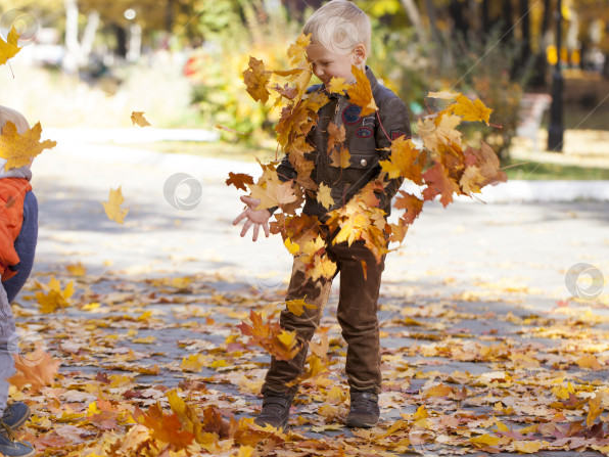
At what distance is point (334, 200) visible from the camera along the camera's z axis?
840 cm

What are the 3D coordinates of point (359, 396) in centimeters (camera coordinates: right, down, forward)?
(24, 73, 887)

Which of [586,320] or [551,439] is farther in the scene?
[586,320]

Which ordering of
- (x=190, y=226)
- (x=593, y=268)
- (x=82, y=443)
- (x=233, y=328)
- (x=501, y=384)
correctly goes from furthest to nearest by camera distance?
(x=190, y=226) → (x=593, y=268) → (x=233, y=328) → (x=501, y=384) → (x=82, y=443)

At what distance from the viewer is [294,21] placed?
41.8 m

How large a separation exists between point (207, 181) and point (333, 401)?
22517mm

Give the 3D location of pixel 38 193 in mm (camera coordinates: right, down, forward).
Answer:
(-3669, -479, 28187)

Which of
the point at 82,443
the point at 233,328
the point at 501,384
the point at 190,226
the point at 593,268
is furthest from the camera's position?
the point at 190,226

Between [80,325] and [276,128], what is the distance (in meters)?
5.07

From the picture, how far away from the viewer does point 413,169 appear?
7885 mm

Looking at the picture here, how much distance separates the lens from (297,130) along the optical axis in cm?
837

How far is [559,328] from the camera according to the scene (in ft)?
44.5

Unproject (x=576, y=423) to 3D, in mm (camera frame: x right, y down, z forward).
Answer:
(1163, 834, 8724)

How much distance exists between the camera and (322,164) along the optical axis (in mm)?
8482

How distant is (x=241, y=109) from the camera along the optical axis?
4040cm

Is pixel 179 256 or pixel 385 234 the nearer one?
pixel 385 234

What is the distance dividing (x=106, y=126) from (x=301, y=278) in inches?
1596

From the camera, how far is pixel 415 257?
20025 mm

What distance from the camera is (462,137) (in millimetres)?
8164

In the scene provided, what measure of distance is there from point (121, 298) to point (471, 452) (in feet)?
23.7

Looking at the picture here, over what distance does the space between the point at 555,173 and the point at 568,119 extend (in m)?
28.5

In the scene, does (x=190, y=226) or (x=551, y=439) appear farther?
(x=190, y=226)

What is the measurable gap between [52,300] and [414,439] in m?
1.95
